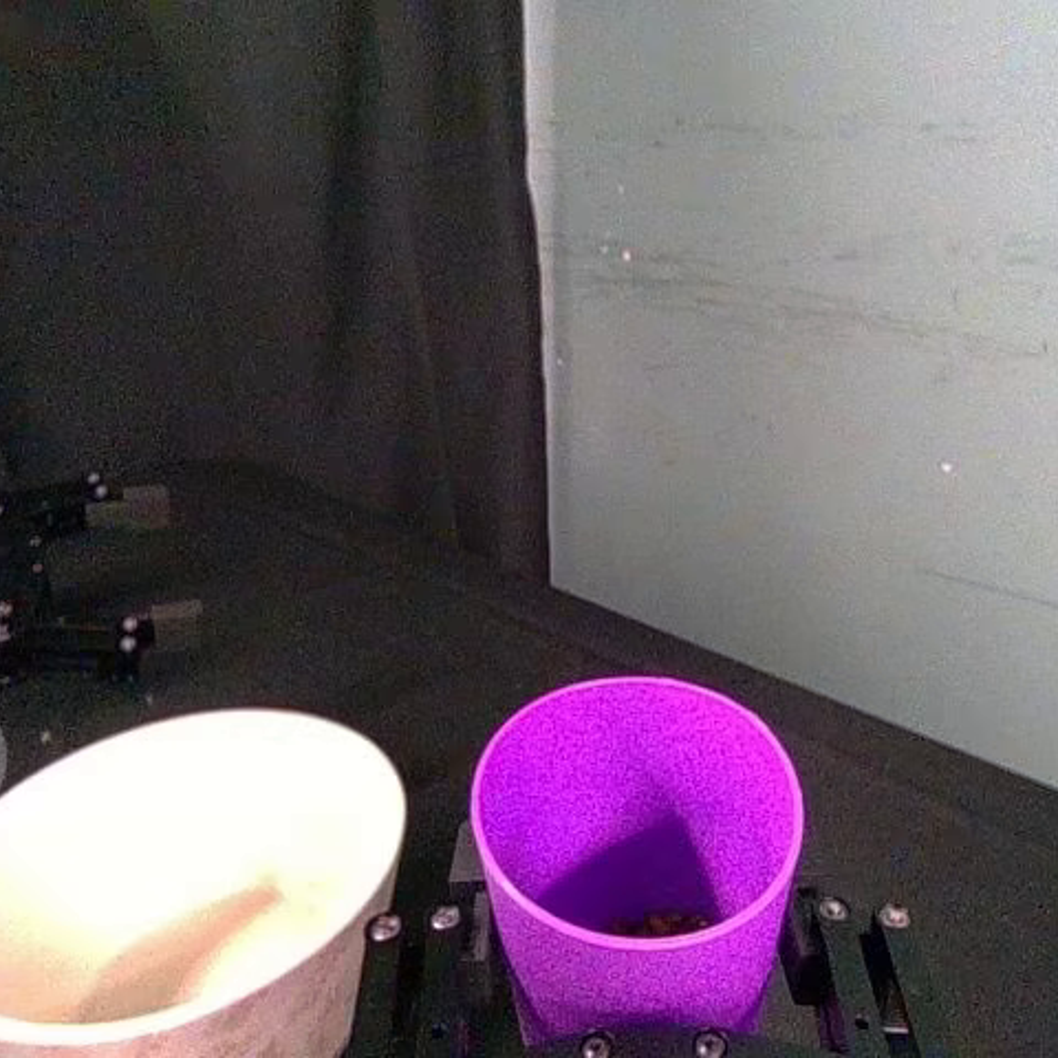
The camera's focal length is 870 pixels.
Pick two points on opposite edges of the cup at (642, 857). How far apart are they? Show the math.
Actual size ≈ 5.0 cm
Edge pixels: (477, 868), (803, 847)
Apparent size = √((803 − 477)² + (868 − 847)²) = 327 px
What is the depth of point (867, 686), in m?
0.79
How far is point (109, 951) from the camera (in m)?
0.29
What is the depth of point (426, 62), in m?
0.78
